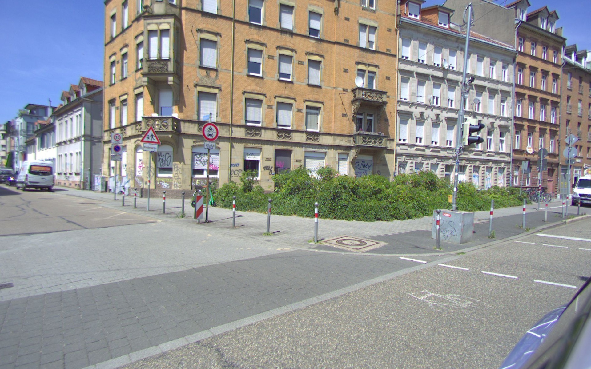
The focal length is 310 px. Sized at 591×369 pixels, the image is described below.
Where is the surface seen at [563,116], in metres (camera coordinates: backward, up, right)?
(-35.28, 7.22, 31.43)

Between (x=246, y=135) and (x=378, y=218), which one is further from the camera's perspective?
(x=246, y=135)

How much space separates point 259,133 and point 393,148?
11548 millimetres

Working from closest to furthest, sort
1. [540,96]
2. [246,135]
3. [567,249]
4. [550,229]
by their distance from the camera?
[567,249]
[550,229]
[246,135]
[540,96]

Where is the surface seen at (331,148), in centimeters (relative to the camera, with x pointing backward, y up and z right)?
(-2352, 245, 307)

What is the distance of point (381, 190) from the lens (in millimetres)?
12818

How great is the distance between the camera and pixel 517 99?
31685mm

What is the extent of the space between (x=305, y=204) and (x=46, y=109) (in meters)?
70.3

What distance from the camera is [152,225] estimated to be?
30.0 feet

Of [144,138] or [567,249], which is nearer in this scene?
[567,249]

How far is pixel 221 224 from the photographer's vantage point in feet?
31.4

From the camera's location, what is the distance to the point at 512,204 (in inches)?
778

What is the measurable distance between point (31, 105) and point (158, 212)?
2580 inches

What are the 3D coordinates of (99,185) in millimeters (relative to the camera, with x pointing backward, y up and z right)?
(-24259, -359, -15264)

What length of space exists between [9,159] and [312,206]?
79825mm

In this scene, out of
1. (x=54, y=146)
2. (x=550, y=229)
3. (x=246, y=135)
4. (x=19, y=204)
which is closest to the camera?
(x=550, y=229)

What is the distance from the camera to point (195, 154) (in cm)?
1987

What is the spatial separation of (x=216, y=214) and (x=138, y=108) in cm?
1323

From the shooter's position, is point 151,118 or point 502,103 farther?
point 502,103

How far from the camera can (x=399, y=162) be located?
26.1m

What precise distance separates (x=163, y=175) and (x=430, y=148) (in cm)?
2219

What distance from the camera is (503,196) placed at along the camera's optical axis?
66.9 feet

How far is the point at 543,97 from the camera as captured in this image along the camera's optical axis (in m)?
33.4
